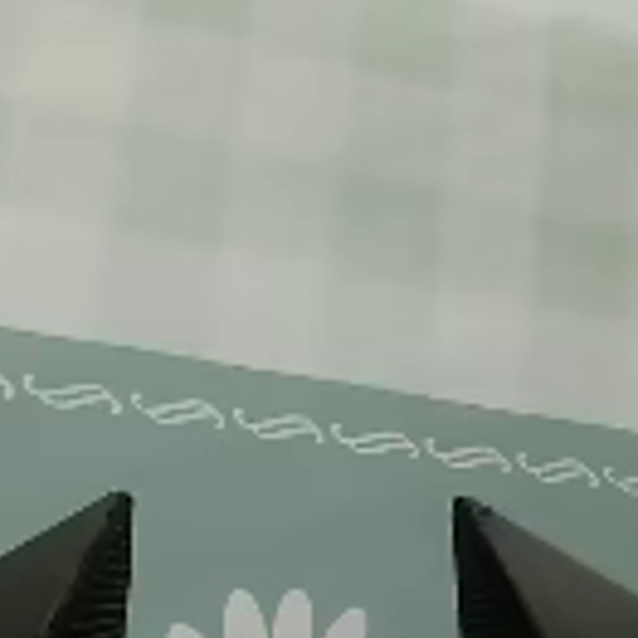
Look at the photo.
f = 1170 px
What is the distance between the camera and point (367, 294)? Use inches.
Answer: I'd say 16.2 inches.
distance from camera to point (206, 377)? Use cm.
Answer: I'd say 38.8 centimetres.
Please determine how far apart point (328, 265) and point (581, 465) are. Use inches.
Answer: Around 4.6 inches, point to point.
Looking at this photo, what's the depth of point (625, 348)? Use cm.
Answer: Roughly 43.6 centimetres from the viewpoint.
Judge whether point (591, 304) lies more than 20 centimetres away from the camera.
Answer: yep
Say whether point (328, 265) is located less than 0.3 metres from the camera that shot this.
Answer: nope
